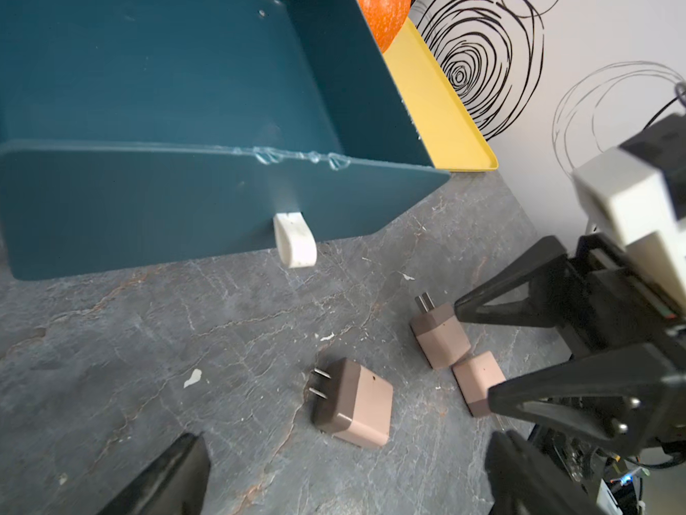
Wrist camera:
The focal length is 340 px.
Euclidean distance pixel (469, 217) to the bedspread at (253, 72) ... Can't see any bedspread.
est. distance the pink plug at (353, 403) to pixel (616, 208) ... 16.9 centimetres.
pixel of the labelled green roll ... Not in frame.
